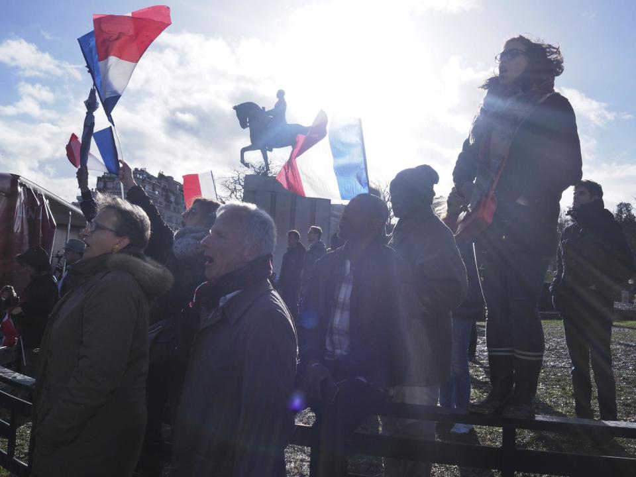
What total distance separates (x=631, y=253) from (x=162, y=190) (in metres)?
68.9

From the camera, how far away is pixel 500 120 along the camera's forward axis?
2.61 m

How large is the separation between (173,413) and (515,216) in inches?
74.6

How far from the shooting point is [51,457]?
205 centimetres

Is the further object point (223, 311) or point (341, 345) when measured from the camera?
point (341, 345)

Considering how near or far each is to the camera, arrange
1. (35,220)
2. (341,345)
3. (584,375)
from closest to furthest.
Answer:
(341,345)
(584,375)
(35,220)

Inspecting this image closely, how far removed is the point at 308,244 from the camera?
46.8 feet

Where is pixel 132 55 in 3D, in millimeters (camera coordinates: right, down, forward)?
(-1753, -1728, 4895)

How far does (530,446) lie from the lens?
3.83 meters

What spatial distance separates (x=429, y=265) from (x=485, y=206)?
391 millimetres

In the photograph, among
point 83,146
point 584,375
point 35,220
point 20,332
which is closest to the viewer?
point 584,375

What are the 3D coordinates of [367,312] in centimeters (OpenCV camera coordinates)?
(22, 33, 230)

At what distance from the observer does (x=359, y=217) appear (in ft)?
8.04

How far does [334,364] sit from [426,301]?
1.91ft

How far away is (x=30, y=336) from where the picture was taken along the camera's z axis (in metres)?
6.02

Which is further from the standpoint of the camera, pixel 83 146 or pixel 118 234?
pixel 83 146

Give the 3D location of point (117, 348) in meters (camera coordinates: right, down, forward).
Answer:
(-0.80, 0.44, 2.06)

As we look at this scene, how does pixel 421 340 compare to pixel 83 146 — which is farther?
pixel 83 146

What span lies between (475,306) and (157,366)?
105 inches

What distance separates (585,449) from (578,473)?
1.99 m

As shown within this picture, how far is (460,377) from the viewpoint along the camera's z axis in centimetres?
411

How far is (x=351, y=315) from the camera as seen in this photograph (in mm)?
2338

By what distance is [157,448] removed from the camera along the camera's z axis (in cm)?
255
